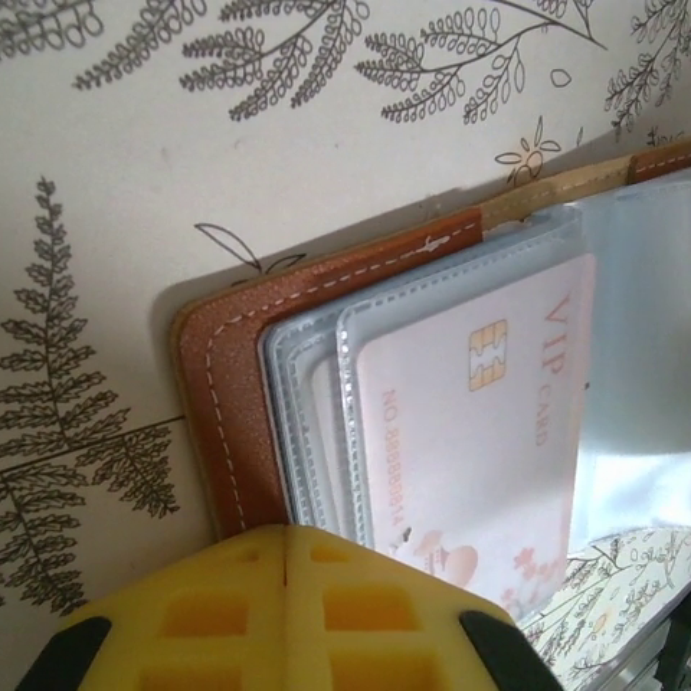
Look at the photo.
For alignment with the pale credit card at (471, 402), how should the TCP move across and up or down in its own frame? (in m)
right 0.033 / up 0.021
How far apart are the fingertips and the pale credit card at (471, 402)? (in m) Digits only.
0.041
